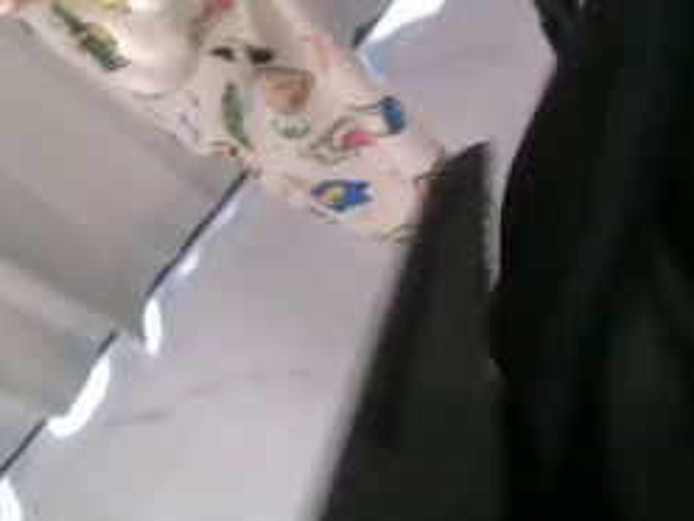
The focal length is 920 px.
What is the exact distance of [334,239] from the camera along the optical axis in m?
1.413

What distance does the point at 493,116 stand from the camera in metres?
1.471

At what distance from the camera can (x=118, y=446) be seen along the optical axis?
1422 mm

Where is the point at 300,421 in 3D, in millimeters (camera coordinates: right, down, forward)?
(-56, 224, 1307)

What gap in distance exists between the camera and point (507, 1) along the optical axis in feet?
5.129

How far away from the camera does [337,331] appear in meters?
1.341

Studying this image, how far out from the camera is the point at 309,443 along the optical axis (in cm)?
128.9

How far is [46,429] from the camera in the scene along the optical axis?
4.890 ft

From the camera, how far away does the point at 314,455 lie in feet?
4.233

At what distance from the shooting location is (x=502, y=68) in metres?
1.502

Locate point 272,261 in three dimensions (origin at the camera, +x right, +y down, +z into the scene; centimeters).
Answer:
(-10.6, 0.1, 144.0)

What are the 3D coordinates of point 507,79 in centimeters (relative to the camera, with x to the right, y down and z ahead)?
(27.4, -30.0, 148.8)
